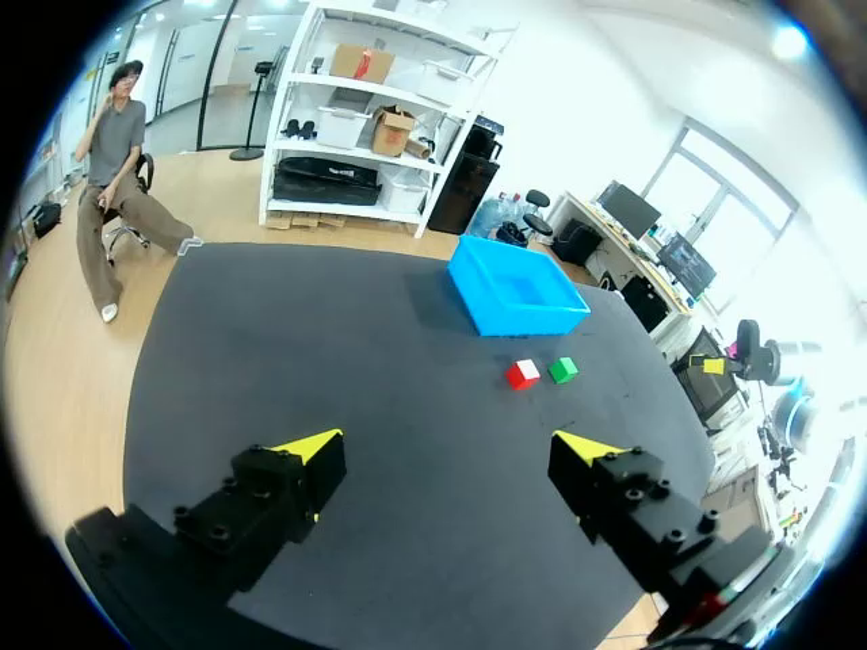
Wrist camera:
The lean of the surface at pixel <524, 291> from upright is 87 deg.
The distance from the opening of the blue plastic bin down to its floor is 6.5 centimetres.
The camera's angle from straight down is 49 deg.
